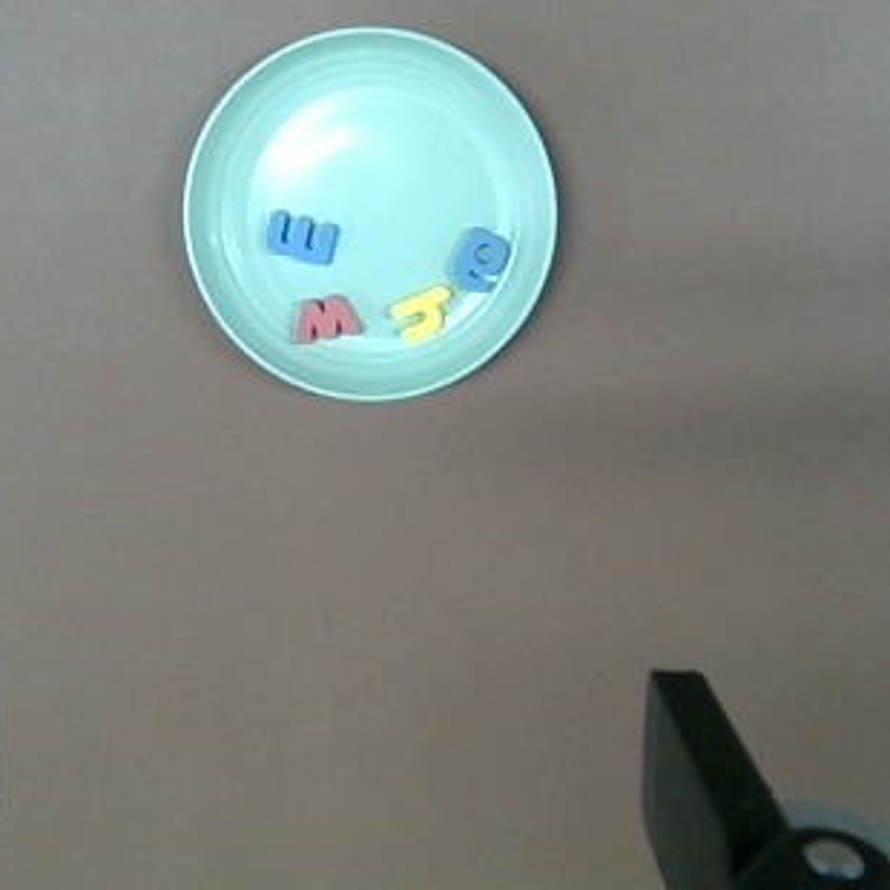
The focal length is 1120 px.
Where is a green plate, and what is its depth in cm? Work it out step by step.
Position in the image: (371, 213)
Edges: (185, 215), (555, 215)
Apparent size = 555 − 185 = 370 px
True size ≈ 19.8 cm
Depth = focal length × true size ÷ apparent size = 1120 × 19.8 ÷ 370 = 59.9 cm
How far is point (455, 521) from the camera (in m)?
0.641
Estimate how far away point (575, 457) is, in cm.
63.3
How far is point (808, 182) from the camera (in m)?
0.607
